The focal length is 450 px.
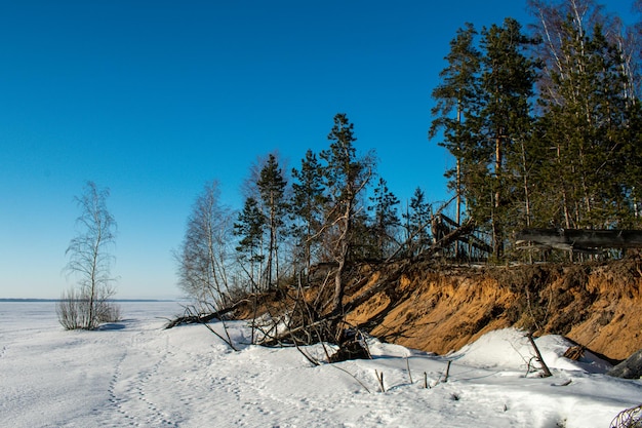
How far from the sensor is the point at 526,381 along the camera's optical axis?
6457 millimetres

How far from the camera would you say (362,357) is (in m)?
10.2

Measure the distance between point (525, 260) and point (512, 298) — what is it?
2078 millimetres

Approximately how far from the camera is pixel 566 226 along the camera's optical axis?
12430mm

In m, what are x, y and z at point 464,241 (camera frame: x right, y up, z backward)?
(5.30, -1.03, -16.75)

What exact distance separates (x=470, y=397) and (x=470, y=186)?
32.6 ft

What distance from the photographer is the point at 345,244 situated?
13.2 metres

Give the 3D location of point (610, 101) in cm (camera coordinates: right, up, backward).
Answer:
(839, 327, -1309)

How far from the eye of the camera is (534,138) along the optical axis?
1257 cm

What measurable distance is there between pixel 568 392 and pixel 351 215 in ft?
27.4

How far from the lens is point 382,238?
21375 millimetres

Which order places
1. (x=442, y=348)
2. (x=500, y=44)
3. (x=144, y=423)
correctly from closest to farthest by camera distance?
(x=144, y=423)
(x=442, y=348)
(x=500, y=44)

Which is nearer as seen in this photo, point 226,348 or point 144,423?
point 144,423

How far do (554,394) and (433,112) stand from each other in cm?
1968

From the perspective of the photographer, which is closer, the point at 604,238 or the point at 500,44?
the point at 604,238

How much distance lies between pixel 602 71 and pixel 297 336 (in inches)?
447

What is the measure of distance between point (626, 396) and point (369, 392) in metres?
3.41

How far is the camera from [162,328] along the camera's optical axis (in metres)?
21.5

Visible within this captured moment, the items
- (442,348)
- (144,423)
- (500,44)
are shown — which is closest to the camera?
(144,423)

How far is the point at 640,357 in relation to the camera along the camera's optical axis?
254 inches

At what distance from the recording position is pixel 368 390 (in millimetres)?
7137

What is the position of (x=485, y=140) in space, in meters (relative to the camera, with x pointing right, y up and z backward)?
(6.61, 2.96, -18.14)
